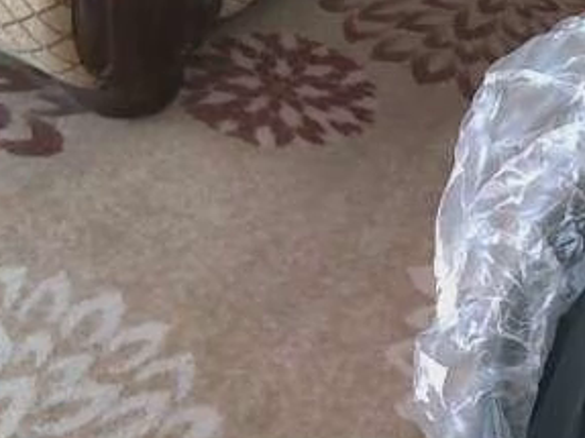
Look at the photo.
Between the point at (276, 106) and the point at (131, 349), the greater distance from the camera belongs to the point at (276, 106).
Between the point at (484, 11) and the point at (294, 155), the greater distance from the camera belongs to the point at (484, 11).
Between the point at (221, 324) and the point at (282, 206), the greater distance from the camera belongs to the point at (282, 206).
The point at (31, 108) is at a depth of 86.2 centimeters.
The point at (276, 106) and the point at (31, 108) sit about 24.3 centimeters from each other.
